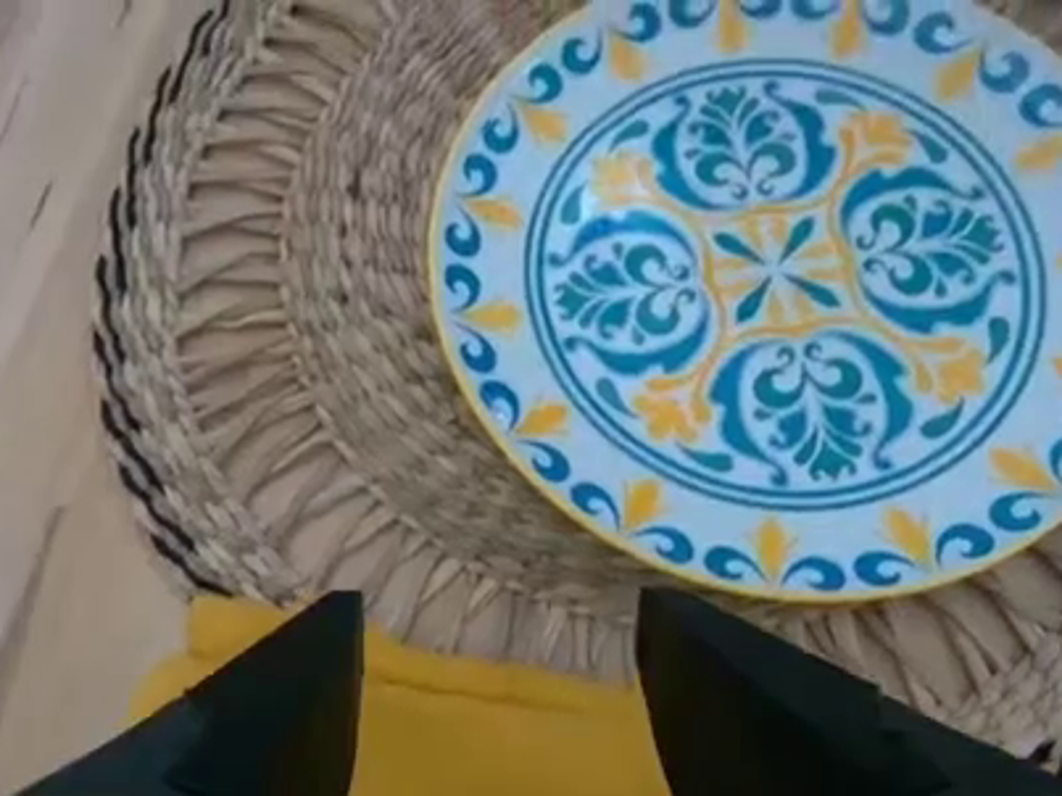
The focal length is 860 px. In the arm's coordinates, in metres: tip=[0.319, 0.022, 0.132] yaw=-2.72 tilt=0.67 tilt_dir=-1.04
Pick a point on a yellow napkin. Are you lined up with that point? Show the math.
Yellow napkin: pixel (509, 778)
Going straight down, the gripper lands at: (513, 699)
Offset right in the image ≈ -0.001 m
Offset up in the image ≈ -0.019 m
Image right, in the arm's axes = (cos(yaw), sin(yaw)) = (cos(-2.72), sin(-2.72)) = (-0.912, -0.409)
Image up, in the arm's axes = (-sin(yaw), cos(yaw)) = (0.409, -0.912)
Move = offset right * image right + offset up * image up = -0.001 * (-0.912, -0.409) + (-0.019) * (0.409, -0.912) = (-0.007, 0.018) m
New position = tip + move = (0.319, 0.022) + (-0.007, 0.018) = (0.312, 0.040) m
Length of the move = sqrt((-0.007)^2 + 0.018^2) = 0.019 m
Lined up (within 0.02 m)? 0.019 < 0.02, so yes
